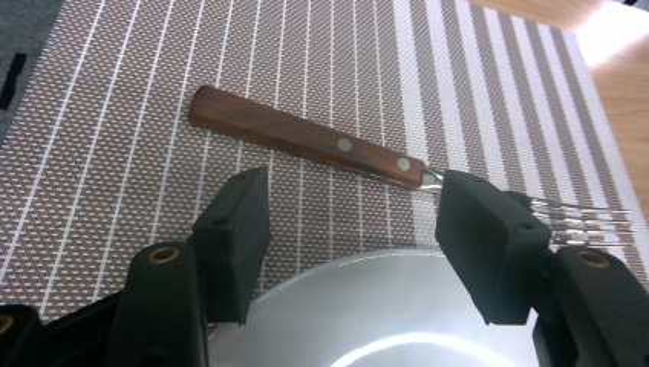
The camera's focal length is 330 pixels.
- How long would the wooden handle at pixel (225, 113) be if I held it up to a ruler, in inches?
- about 3.8 inches
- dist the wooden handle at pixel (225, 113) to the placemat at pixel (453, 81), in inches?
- about 5.0 inches
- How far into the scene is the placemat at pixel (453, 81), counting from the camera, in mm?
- about 183 millimetres
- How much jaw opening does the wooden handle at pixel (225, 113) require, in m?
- about 0.014 metres
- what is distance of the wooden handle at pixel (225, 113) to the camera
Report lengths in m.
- about 0.127 metres
